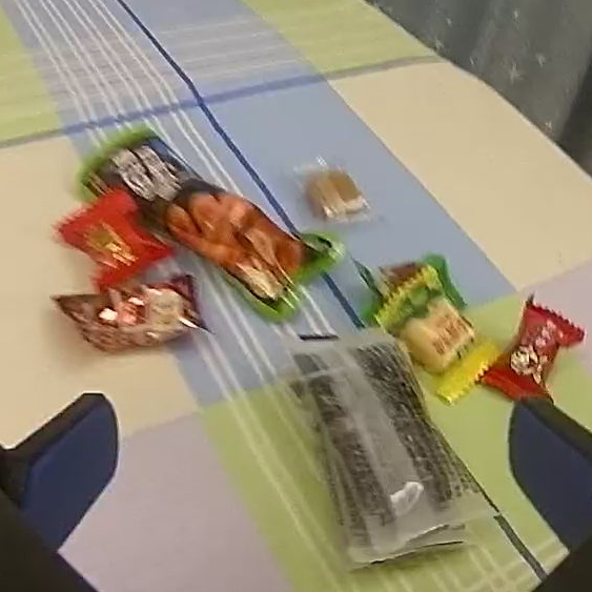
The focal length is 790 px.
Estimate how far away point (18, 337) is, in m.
0.273
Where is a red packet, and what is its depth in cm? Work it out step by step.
Location: (519, 374)
Edge pixels: (508, 396), (558, 313)
Size in pixels = √((558 - 508)² + (396 - 313)²) = 97 px
Actual size ≈ 3.8 cm
Distance = focal length × actual size / size in pixels = 790 × 3.8 / 97 = 30.9 cm
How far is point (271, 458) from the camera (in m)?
0.254
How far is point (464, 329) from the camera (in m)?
0.294
